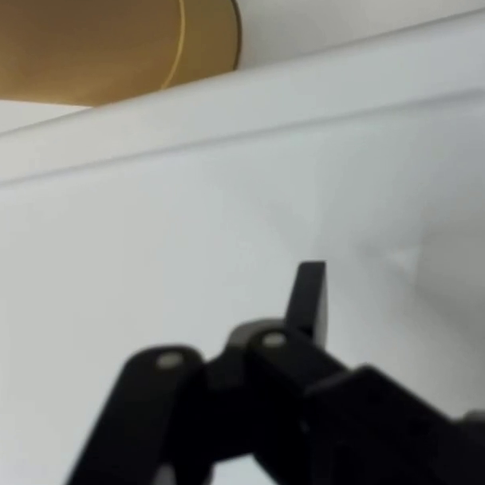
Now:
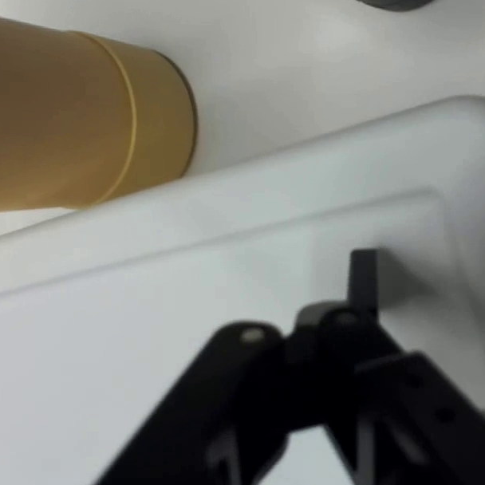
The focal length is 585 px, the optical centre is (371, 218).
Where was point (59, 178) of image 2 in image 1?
[108, 75]
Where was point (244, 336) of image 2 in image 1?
on the gripper
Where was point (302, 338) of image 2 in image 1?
on the gripper
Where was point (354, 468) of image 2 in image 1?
on the gripper
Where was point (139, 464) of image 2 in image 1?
on the gripper
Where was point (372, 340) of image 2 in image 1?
on the gripper
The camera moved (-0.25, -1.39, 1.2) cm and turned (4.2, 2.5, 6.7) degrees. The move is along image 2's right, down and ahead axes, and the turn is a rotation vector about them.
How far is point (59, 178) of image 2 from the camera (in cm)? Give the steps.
Match in image 1: (108, 75)
Lens distortion: small
Corrected for the turn = (108, 75) rotated by (-4.2, -2.5, -6.7) degrees = (68, 150)
Disparity in y = 150 - 178 = -28 px
Pixels from centre = 150 - 218 = -68 px
Depth = (focal length * move down - pixels from centre * move ahead) / disparity = (585 * (-1.39) - (-68) * 1.2) / (-28) = (-813.15 - (-81.6)) / (-28) = -731.55 / (-28) = 26.1 cm
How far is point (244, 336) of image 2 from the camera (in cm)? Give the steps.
Match in image 1: it moves with the camera, so can't triangulate
Depth by eye: about 11.4 cm
